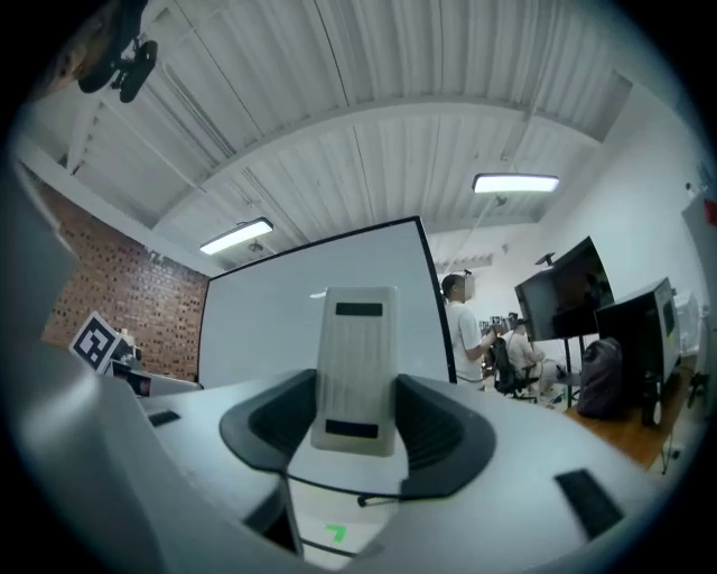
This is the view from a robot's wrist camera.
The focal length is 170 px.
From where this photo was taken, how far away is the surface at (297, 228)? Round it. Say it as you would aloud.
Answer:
Eight feet.
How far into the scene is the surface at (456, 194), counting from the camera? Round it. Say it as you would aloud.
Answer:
Six feet.
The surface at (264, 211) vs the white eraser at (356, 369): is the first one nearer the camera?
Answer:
No.
